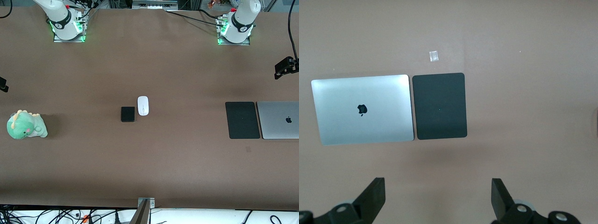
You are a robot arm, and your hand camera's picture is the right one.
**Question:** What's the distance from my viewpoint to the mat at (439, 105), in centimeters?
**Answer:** Maybe 57.3cm.

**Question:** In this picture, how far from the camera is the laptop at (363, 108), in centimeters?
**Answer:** I'd estimate 57.0cm.

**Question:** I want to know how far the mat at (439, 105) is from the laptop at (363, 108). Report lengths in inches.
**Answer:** About 9.5in, straight-line.

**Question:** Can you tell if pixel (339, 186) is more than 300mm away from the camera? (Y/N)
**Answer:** Y

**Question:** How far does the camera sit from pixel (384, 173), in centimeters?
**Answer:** I'd estimate 61.0cm.

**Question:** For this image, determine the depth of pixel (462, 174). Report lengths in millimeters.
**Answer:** Close to 611mm.

